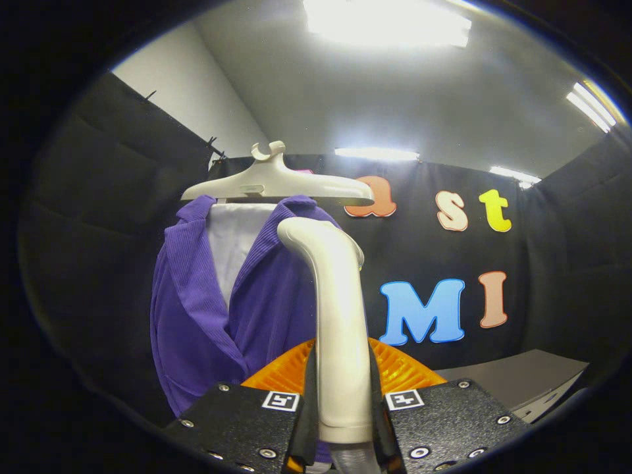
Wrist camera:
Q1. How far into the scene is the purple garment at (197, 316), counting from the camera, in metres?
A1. 0.242 m

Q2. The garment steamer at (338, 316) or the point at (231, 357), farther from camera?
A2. The point at (231, 357)

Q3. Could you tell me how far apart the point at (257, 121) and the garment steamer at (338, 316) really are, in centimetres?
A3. 350.0 cm

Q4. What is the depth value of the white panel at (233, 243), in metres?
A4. 0.325 m

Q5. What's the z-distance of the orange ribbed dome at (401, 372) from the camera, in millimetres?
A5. 80 mm

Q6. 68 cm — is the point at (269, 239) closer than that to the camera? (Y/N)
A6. Y

